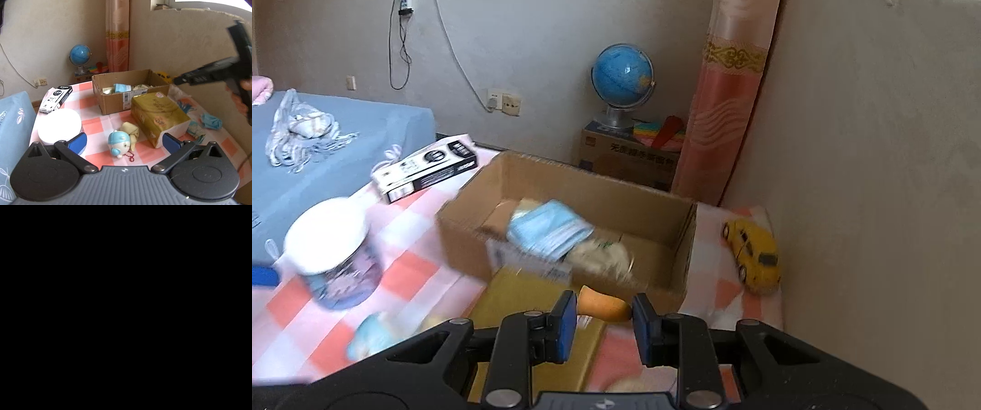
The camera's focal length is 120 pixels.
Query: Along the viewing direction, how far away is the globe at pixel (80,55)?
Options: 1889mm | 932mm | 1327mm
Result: 932mm
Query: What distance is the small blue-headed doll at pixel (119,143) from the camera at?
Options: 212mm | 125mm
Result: 212mm
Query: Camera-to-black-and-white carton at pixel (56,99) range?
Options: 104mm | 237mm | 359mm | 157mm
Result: 359mm
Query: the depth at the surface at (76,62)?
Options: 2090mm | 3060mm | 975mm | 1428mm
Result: 975mm
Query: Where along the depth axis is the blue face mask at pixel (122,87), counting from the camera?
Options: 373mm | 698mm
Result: 373mm
